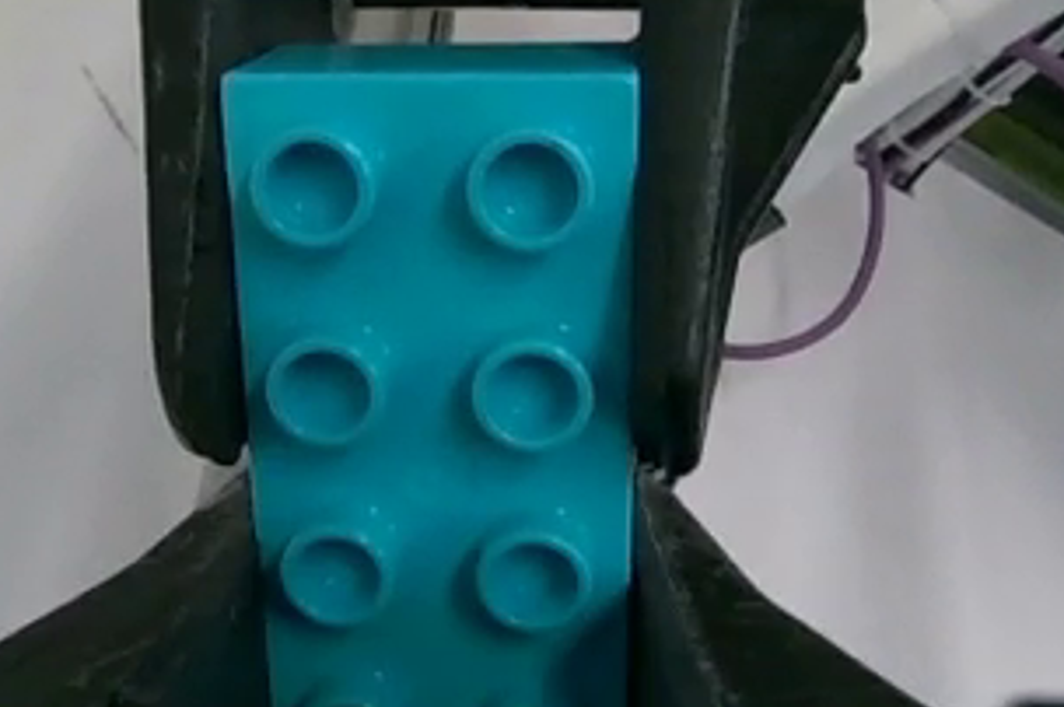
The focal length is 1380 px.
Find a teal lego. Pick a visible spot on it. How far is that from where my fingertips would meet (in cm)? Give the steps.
Where the fingertips would meet: at (458, 506), depth ≈ 14.9 cm
Teal lego: at (432, 197), depth ≈ 10.5 cm
Ahead = object depth - fingertip depth = 10.5 - 14.9 = -4.4 cm
Right of the fingertips ≈ 0.0 cm
Down from the fingertips ≈ -2.8 cm
Total distance = sqrt(ahead^2 + right^2 + down^2) = sqrt((-4.4)^2 + 0.0^2 + (-2.8)^2) = 5.2 cm
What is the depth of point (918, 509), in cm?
68.6
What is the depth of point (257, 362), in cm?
11.1
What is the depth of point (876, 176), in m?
0.76
